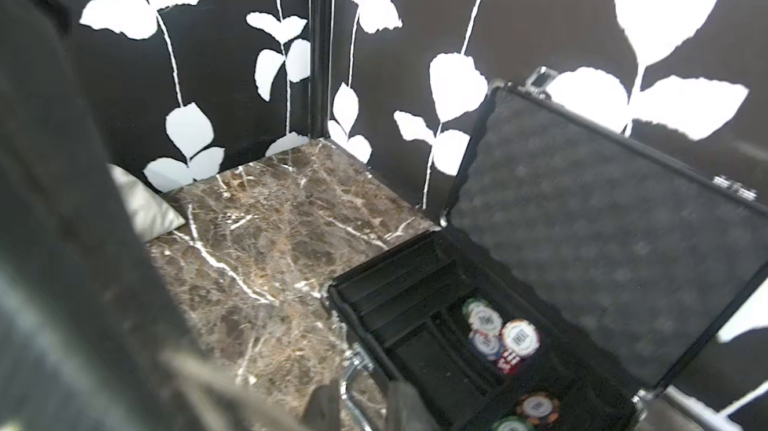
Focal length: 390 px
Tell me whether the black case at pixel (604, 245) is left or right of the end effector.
Right, judging by the image.
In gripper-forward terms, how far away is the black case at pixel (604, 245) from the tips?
Something like 11 inches.
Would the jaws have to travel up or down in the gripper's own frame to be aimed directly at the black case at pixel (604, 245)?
The gripper should go down.
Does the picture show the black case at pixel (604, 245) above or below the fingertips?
The black case at pixel (604, 245) appears above the fingertips in the picture.
